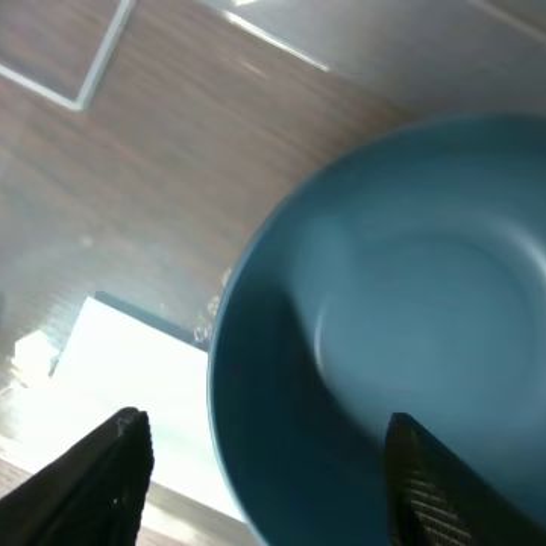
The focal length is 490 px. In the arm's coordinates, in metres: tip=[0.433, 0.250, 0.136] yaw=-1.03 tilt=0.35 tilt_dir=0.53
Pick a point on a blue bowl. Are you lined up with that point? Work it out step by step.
Blue bowl: pixel (489, 282)
Spot straight below the gripper: (261, 350)
Offset right in the image ≈ 0.092 m
Offset up in the image ≈ 0.023 m
Image right, in the arm's axes = (cos(yaw), sin(yaw)) = (cos(-1.03), sin(-1.03)) = (0.515, -0.857)
Image up, in the arm's axes = (-sin(yaw), cos(yaw)) = (0.857, 0.515)
Move = offset right · image right + offset up · image up = 0.092 · (0.515, -0.857) + 0.023 · (0.857, 0.515) = (0.067, -0.067) m
Goal = tip + move = (0.433, 0.250) + (0.067, -0.067) = (0.500, 0.183) m
Length of the move = √(0.067² + (-0.067)²) = 0.095 m
Lined up (within 0.02 m)? 0.095 ≥ 0.02, so no
